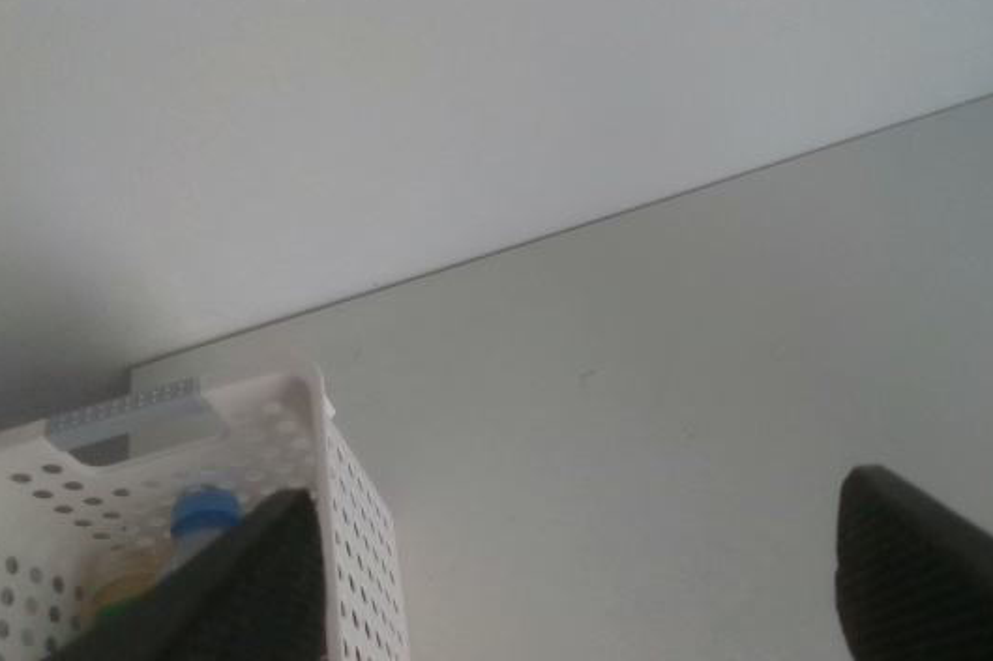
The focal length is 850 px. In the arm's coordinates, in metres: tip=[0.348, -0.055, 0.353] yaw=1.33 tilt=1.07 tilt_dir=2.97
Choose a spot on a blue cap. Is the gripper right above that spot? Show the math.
Blue cap: at (199, 512)
Going straight down, the gripper lands: below the picture
Offset right in the picture ≈ -0.221 m
Offset up in the picture ≈ 0.146 m
Picture right, in the arm's axes = (cos(yaw), sin(yaw)) = (cos(1.33), sin(1.33)) = (0.238, 0.971)
Picture up, in the arm's axes = (-sin(yaw), cos(yaw)) = (-0.971, 0.238)
Move = offset right · picture right + offset up · picture up = -0.221 · (0.238, 0.971) + 0.146 · (-0.971, 0.238) = (-0.194, -0.180) m
Target = tip + move = (0.348, -0.055) + (-0.194, -0.180) = (0.154, -0.235) m
Length of the move = √((-0.194)² + (-0.180)²) = 0.265 m
Lined up (within 0.02 m)? 0.265 ≥ 0.02, so no
